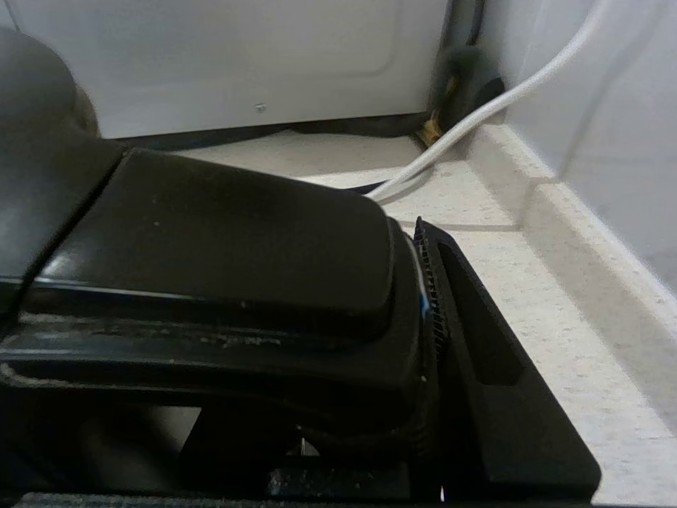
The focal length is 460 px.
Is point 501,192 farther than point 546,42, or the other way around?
point 501,192

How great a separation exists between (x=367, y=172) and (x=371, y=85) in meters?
0.074

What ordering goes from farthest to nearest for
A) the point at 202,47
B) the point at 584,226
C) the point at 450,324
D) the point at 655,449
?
the point at 202,47 → the point at 584,226 → the point at 655,449 → the point at 450,324

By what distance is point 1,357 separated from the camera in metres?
0.050

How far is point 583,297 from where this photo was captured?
286mm

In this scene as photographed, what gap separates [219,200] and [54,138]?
0.028 m

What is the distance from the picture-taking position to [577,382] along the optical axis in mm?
257

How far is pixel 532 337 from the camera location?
278mm

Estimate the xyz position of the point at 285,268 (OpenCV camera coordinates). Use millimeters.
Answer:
(-7, 2, 61)

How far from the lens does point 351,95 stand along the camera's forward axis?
15.37 inches

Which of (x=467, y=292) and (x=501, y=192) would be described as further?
(x=501, y=192)

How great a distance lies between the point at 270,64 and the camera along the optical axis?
0.356 m

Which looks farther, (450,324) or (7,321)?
(450,324)

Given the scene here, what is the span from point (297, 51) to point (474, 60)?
14.1cm

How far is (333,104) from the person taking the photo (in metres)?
0.394

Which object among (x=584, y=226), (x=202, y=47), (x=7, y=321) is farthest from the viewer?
(x=202, y=47)

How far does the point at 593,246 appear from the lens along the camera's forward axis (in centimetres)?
27.7

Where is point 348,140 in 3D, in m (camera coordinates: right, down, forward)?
(0.010, -0.103, 0.416)

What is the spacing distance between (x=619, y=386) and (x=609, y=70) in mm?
179

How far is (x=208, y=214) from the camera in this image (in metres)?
0.066

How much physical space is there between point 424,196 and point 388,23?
13.6cm

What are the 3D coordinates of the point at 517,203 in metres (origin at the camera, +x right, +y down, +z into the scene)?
(0.133, -0.037, 0.340)

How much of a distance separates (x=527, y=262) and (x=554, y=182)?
0.190 ft
